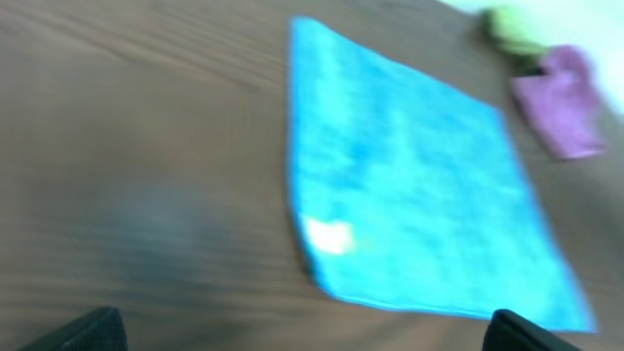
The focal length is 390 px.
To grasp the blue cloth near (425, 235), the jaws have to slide right.
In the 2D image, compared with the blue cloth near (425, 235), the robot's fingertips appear lower.
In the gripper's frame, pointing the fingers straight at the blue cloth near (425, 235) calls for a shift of 105 millimetres to the right and 108 millimetres down.
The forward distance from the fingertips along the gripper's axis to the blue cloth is 208 millimetres.
